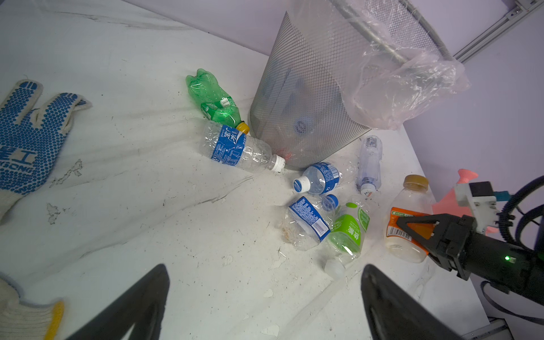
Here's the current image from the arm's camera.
Question: How far ahead of the fingertips is the bottle seen at x=231, y=148, measured along the gripper's pointing direction? Report lengths in m. No need to be exact.
Answer: 0.25 meters

Question: In which lateral direction, left or right, does the bottle seen at x=231, y=148 sit relative to the gripper?
Answer: left

